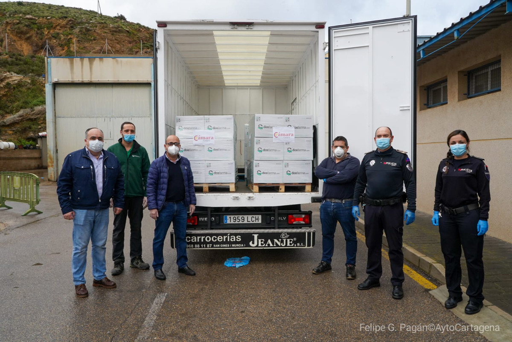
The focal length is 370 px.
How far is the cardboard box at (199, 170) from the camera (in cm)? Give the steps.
Endpoints: (197, 161), (197, 183)
Actual span ≈ 33.0 cm
Apparent span = 183 - 161 = 22 px
Depth = focal length · actual span / apparent span = 370 · 33.0 / 22 = 555.0 cm
